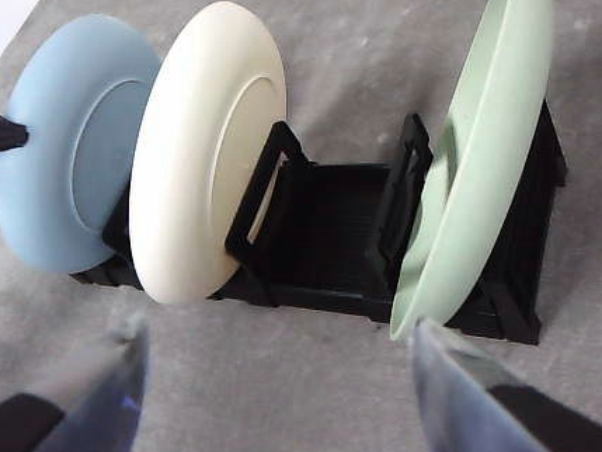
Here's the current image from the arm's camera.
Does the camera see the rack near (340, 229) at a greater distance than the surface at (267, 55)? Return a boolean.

True

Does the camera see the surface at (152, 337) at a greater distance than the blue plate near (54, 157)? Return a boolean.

True

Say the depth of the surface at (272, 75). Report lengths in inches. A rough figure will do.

16 in.

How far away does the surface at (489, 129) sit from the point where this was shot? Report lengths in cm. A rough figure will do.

24 cm.

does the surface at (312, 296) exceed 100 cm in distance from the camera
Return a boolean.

False

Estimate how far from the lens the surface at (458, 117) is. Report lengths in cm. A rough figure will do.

41 cm.

